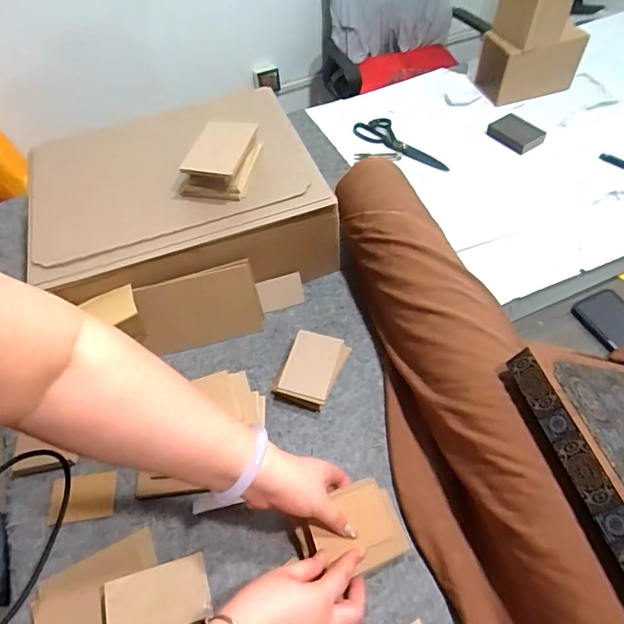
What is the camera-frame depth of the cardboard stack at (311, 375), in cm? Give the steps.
Edge pixels: (326, 335), (295, 402)
True size across the line of sight: about 10.7 cm
Size in pixels = sqrt((326 - 295)^2 + (402 - 335)^2) = 74 px
Focal length: about 450 px
Depth = focal length * true size / size in pixels = 450 * 10.7 / 74 = 65.1 cm
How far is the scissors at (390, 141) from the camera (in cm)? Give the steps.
Edge pixels: (352, 129), (449, 169)
True size across the line of sight: about 22.7 cm
Size in pixels = sqrt((449 - 352)^2 + (169 - 129)^2) = 105 px
Depth = focal length * true size / size in pixels = 450 * 22.7 / 105 = 97.3 cm
